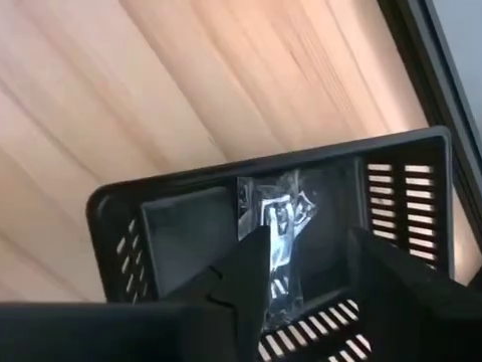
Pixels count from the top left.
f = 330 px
Question: Is the separation between the black bin at pixel (192, 233) and the tool tip below 1 inch?
Answer: no

